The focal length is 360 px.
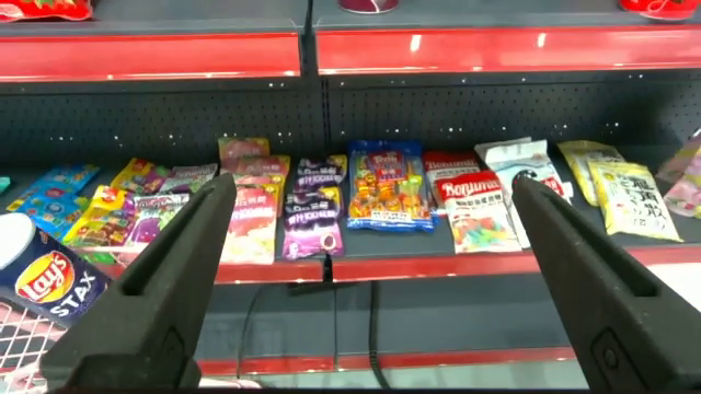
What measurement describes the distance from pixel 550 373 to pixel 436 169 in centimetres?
69.6

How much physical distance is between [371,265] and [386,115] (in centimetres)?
33.0

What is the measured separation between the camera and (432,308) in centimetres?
100.5

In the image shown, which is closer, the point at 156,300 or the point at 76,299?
the point at 156,300

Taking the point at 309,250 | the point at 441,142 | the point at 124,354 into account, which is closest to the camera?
the point at 124,354

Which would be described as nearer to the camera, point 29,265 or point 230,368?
point 29,265

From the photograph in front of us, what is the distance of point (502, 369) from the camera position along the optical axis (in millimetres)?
988

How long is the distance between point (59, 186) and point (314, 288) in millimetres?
654

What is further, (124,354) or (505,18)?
(505,18)

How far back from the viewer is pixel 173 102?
722 millimetres

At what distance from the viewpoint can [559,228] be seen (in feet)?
0.323

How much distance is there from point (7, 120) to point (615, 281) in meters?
1.040

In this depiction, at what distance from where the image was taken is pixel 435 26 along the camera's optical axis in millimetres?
327

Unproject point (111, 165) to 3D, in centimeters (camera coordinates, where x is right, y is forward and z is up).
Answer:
(-56.1, 81.6, 8.8)

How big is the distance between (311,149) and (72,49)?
0.522m

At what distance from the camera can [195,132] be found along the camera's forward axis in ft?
2.566

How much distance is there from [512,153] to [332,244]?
1.394 ft

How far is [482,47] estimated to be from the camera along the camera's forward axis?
0.336m

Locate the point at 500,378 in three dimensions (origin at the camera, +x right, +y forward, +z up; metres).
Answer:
(0.410, 0.975, -0.484)

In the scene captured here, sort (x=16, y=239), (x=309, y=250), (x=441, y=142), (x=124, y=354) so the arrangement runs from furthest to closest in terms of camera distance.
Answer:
(x=441, y=142) → (x=309, y=250) → (x=16, y=239) → (x=124, y=354)

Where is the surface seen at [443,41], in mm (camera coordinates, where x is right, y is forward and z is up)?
(86, 333, 154)

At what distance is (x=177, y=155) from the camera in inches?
32.49

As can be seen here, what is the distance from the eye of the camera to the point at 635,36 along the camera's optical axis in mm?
336
